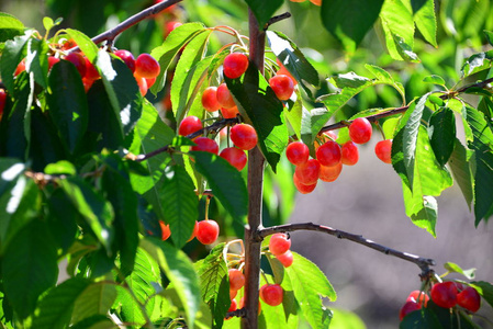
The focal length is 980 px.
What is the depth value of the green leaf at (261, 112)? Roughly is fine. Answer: approximately 30 inches
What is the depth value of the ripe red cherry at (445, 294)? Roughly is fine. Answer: approximately 31 inches
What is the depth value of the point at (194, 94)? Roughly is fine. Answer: approximately 32 inches
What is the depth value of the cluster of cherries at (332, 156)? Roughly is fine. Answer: approximately 32 inches
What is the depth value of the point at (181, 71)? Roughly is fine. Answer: approximately 33 inches
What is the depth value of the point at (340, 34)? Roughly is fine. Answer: approximately 24 inches
